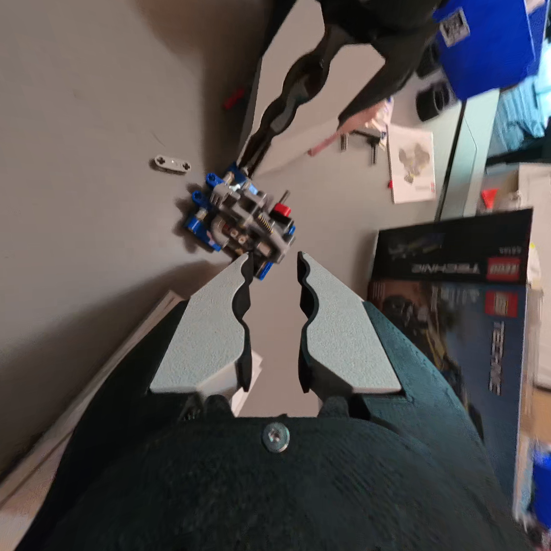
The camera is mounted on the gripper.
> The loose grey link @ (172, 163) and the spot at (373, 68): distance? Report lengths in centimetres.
13.8 centimetres
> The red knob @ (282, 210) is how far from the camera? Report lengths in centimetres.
17.5 centimetres
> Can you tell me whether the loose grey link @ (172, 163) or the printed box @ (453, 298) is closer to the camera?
The loose grey link
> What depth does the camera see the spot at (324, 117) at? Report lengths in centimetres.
14.2 centimetres
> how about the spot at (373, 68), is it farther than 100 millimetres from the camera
Yes
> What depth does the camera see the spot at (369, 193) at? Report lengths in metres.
0.298 metres
